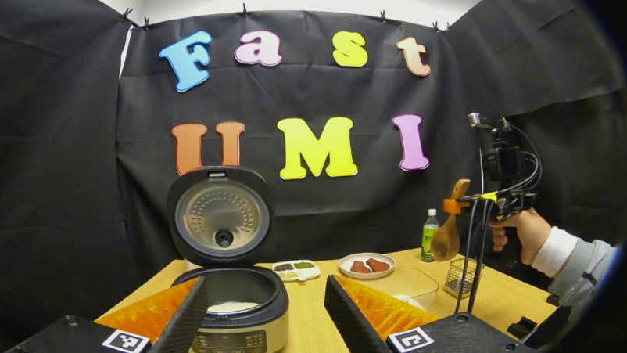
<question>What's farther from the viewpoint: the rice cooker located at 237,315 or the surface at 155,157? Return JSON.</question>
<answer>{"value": "surface at 155,157"}</answer>
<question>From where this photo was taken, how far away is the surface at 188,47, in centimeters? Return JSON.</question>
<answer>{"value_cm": 94.0}</answer>
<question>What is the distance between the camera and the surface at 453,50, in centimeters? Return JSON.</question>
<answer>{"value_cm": 100.3}</answer>
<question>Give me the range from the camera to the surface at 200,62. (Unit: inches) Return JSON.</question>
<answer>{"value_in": 37.4}</answer>
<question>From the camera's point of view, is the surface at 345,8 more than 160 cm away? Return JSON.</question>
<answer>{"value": false}</answer>
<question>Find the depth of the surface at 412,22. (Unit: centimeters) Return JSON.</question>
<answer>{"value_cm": 111.7}</answer>
